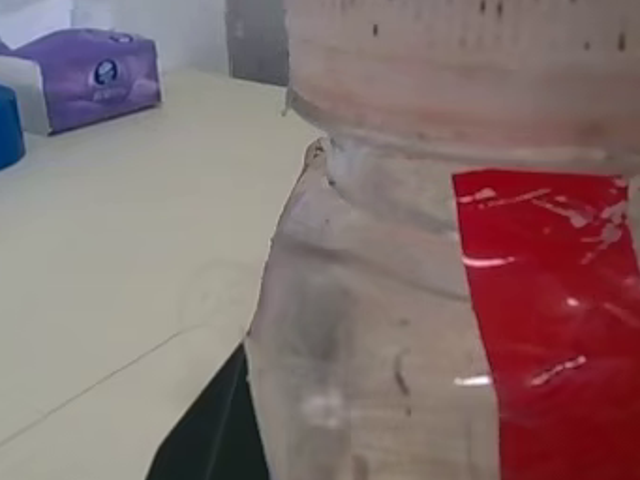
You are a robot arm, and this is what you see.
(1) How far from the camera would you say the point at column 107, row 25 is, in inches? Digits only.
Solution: 26.7
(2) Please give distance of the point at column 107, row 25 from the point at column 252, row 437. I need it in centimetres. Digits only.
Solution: 66.9
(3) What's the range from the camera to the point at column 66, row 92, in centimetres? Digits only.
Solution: 60.7
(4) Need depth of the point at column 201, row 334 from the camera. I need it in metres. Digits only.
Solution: 0.332
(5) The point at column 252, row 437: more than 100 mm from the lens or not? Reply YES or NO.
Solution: NO.
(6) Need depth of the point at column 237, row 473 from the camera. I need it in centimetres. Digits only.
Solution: 6.5
